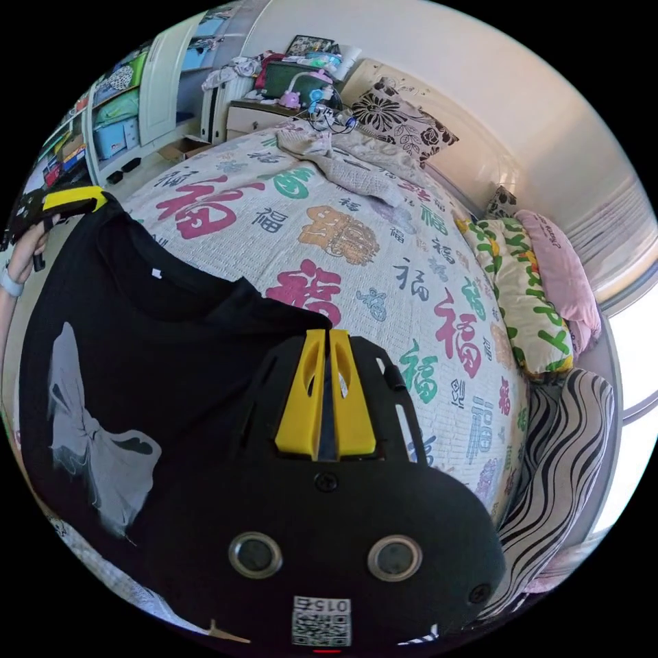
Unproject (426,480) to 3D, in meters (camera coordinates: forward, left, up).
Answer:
(0.042, -0.029, -0.043)

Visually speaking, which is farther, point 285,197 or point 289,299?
point 285,197

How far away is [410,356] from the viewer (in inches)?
12.80

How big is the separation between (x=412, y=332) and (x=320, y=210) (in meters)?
0.33

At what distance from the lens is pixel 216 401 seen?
0.659 ft

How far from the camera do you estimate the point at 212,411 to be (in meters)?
0.20

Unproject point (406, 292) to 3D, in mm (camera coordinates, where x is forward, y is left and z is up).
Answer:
(383, -163, 84)

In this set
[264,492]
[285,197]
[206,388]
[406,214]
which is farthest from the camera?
[406,214]

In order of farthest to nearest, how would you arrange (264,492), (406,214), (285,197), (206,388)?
(406,214)
(285,197)
(206,388)
(264,492)

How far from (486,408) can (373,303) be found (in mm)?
408

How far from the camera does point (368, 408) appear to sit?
0.07 meters

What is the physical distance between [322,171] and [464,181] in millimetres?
1248

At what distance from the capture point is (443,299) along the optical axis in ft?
1.42

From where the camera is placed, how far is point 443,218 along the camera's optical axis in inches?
25.83

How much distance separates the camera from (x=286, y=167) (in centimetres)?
41.6

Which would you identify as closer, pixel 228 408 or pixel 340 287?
pixel 228 408

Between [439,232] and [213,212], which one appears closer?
[213,212]

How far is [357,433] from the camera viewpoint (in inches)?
2.43

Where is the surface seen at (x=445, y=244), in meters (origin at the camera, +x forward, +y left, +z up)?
(0.560, -0.405, 0.306)

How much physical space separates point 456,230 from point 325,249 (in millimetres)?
709

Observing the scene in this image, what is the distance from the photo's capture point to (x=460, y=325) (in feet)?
1.39

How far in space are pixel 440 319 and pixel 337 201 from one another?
380 mm

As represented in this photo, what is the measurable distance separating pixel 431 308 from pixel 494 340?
0.34 m
